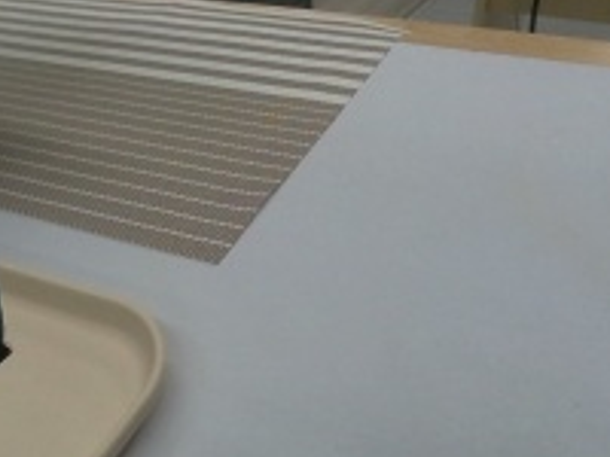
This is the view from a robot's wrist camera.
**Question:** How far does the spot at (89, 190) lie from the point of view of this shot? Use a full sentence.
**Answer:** The spot at (89, 190) appears at a camera distance of 31.2 cm.

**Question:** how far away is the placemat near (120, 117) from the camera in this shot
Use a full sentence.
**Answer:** The distance from the camera to the placemat near (120, 117) is 37.5 cm.

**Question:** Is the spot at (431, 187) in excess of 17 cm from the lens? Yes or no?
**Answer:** yes

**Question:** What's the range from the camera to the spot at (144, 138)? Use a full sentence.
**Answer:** From where the picture was taken, the spot at (144, 138) is about 35.2 cm away.

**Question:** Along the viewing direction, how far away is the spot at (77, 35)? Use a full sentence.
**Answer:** The photo places the spot at (77, 35) at a depth of 48.6 cm.

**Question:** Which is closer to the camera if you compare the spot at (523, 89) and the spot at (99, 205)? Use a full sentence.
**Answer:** Between the spot at (523, 89) and the spot at (99, 205), the lens is nearest to the spot at (99, 205).

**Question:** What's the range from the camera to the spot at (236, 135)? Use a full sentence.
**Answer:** The spot at (236, 135) has a depth from the camera of 35.3 cm.

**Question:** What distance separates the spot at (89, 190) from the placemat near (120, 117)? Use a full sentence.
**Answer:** A straight line from the spot at (89, 190) to the placemat near (120, 117) would be 7.7 cm long.

